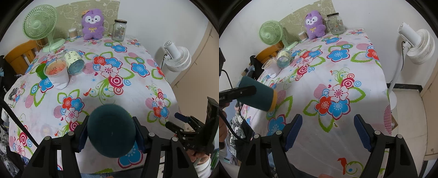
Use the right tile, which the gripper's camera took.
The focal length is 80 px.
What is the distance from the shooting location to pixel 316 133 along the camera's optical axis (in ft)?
0.441

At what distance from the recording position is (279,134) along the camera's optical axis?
67 millimetres

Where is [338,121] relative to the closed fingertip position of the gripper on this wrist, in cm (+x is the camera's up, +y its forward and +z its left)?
(-1.1, 0.7, -1.8)

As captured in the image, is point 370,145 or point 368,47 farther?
point 368,47

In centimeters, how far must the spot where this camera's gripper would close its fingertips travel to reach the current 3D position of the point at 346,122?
3.2

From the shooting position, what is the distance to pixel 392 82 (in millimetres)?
588

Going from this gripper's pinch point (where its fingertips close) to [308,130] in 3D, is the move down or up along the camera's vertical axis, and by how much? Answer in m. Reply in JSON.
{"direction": "down", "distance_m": 0.032}

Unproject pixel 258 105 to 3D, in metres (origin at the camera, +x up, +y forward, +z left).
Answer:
(-0.030, 0.146, 0.164)

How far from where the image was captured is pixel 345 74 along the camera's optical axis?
0.194 meters

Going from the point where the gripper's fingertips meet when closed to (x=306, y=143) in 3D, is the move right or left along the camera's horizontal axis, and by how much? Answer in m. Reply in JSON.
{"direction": "left", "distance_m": 0.039}

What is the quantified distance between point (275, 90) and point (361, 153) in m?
0.303

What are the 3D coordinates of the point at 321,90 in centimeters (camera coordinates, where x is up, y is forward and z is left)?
(0.6, 18.8, 1.4)

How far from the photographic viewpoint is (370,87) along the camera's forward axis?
0.505 ft

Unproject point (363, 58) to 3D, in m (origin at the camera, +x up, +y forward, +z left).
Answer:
(0.098, 0.210, -0.101)

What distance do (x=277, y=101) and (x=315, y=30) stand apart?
489mm

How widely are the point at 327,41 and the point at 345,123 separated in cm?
40.3

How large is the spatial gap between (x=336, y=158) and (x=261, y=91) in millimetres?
200

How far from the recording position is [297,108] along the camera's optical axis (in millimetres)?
180

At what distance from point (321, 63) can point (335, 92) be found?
126 mm

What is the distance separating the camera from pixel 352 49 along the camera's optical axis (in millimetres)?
258

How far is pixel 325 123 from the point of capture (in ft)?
0.461

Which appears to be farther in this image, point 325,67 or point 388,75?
point 388,75

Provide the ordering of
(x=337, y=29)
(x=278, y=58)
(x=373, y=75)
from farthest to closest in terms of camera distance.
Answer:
(x=337, y=29), (x=278, y=58), (x=373, y=75)

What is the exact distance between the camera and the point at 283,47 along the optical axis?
658mm

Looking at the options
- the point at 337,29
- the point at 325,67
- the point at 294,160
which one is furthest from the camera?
the point at 337,29

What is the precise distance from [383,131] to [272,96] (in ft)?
0.784

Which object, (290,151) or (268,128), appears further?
(268,128)
